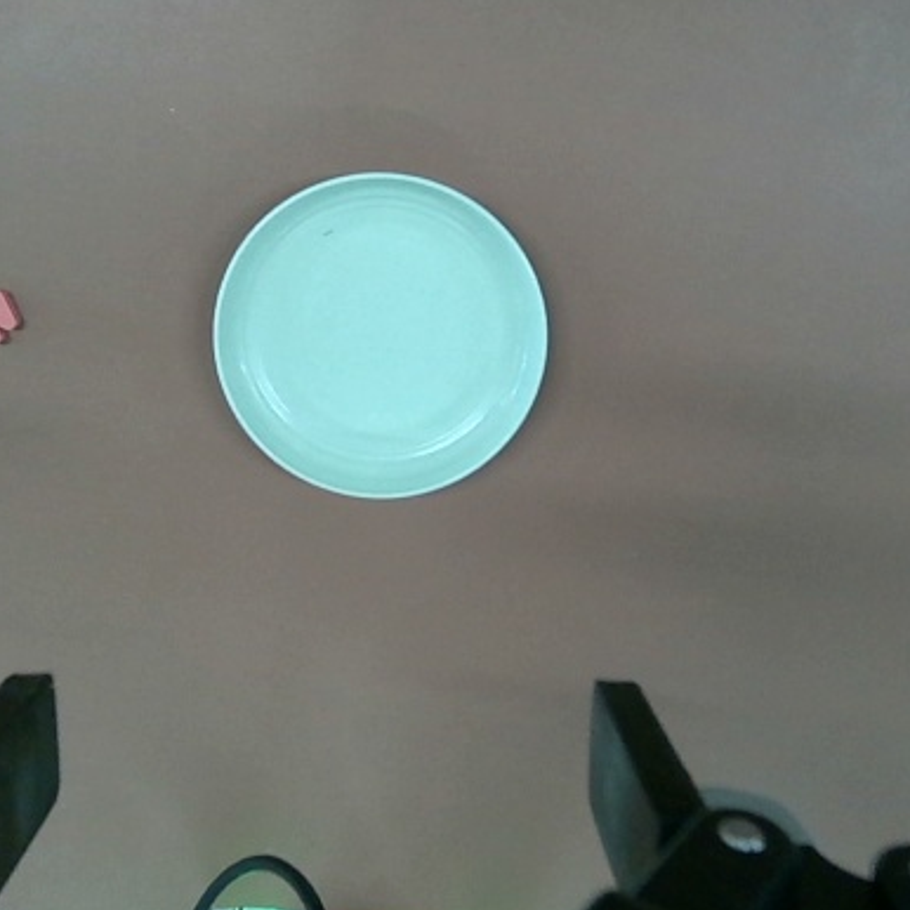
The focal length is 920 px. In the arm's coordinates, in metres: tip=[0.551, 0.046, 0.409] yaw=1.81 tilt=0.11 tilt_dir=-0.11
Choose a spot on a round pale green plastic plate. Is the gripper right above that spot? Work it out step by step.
Round pale green plastic plate: pixel (378, 317)
Spot straight below the gripper: (393, 320)
Gap right in the picture ≈ -0.009 m
Gap up in the picture ≈ 0.002 m
Picture right, in the arm's axes = (cos(yaw), sin(yaw)) = (cos(1.81), sin(1.81)) = (-0.237, 0.972)
Picture up, in the arm's axes = (-sin(yaw), cos(yaw)) = (-0.972, -0.237)
Move = gap right × picture right + gap up × picture up = -0.009 × (-0.237, 0.972) + 0.002 × (-0.972, -0.237) = (0.000, -0.009) m
Goal = tip + move = (0.551, 0.046) + (0.000, -0.009) = (0.551, 0.037) m
Distance to move = √(0.000² + (-0.009)²) = 0.009 m
Lined up (within 0.02 m)? 0.009 < 0.02, so yes
